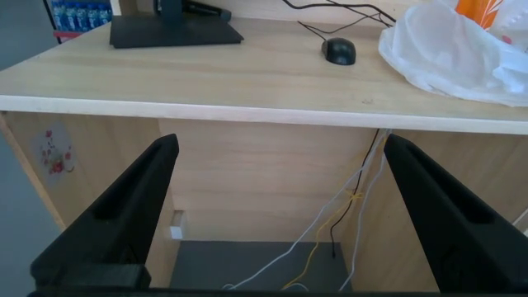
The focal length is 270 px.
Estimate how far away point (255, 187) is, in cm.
104.7
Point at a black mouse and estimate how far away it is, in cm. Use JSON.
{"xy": [338, 48], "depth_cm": 45.4}
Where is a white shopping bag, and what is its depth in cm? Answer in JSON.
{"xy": [448, 56], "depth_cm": 35.6}
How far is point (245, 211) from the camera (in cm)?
113.9
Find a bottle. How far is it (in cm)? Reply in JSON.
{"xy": [81, 13], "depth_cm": 149.2}
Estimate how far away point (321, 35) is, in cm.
60.1
